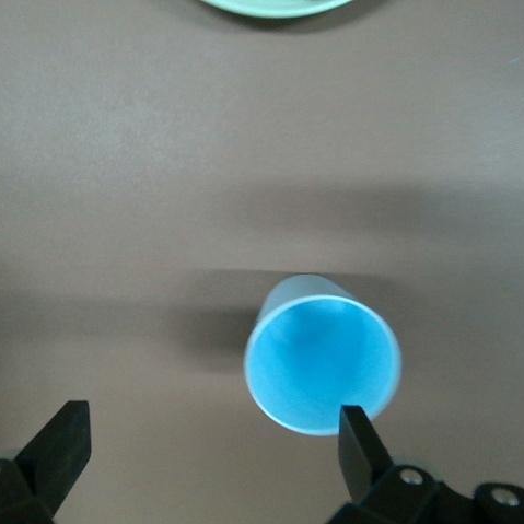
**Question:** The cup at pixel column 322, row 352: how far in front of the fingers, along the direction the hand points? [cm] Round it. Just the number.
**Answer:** 12

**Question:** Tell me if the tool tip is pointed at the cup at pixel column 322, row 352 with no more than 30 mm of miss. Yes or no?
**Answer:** no

